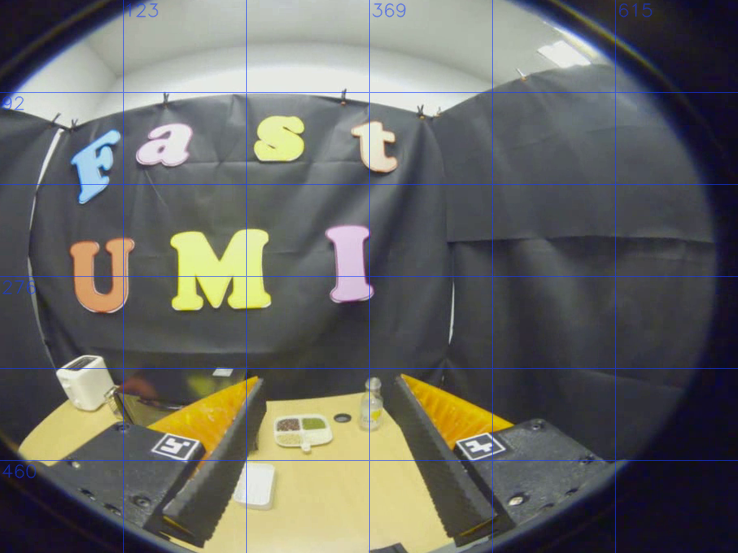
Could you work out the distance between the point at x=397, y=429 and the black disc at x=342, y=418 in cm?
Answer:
18.1 centimeters
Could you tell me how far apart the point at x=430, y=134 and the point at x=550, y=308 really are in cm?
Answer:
101.4 centimeters
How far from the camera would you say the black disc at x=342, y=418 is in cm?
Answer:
70.0 centimeters
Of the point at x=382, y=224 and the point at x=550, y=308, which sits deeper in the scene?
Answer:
The point at x=382, y=224
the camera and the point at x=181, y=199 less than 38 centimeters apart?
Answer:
No
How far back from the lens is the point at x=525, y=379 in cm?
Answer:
70.6 centimeters
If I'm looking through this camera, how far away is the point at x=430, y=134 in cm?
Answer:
107.3 centimeters
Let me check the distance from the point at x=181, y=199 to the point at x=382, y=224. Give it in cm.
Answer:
75.6 centimeters
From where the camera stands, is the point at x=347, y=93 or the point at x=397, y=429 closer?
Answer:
The point at x=397, y=429
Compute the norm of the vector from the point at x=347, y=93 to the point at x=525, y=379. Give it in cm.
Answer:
151.5 centimeters
